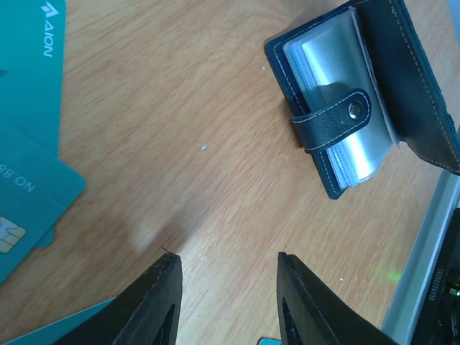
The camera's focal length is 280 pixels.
Operator question: how far should I jog the arm left/right and up/down to center on the card holder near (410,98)? Give it in centimetres. right by 9.5cm, up by 4.2cm
How far in front of the end effector tip, along its axis, is the card holder? Give it in centimetres. 8.0cm
